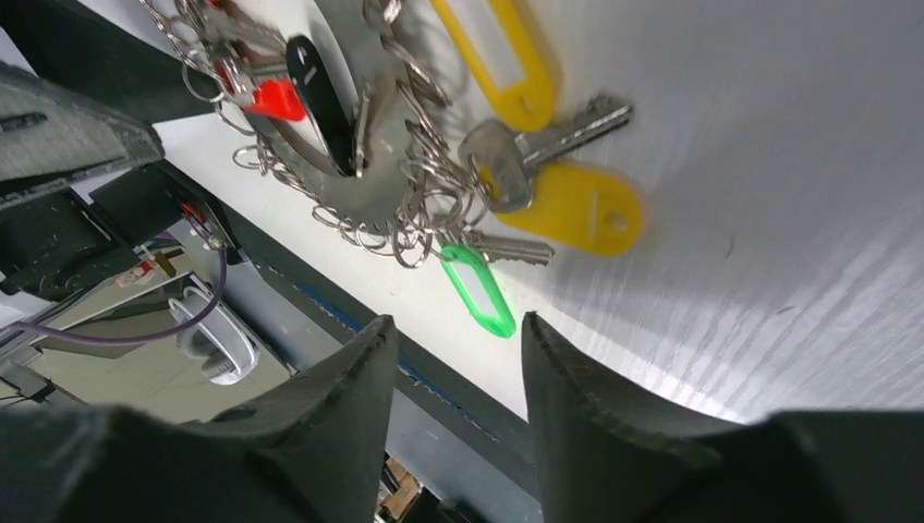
- If the yellow-tagged key seen at (x=511, y=76) gets picked up only if it is not closer to the camera than the green tag seen at (x=466, y=269), does the yellow-tagged key seen at (x=511, y=76) get picked up?
= no
- Suppose you tipped the photo onto its side so its top edge faced right. Which of the yellow-tagged key seen at (x=511, y=76) or the green tag seen at (x=466, y=269) would sit nearer the left edge?
= the green tag
- If a sensor reports each object's distance from the lens in meters, which reading would be higher, the yellow tag seen at (x=585, y=211) or the green tag seen at (x=466, y=269)?
= the green tag
- Moving your eyes downward from the top of the picture, which do you hit first: the yellow-tagged key seen at (x=511, y=76) or the green tag seen at (x=466, y=269)?
= the yellow-tagged key
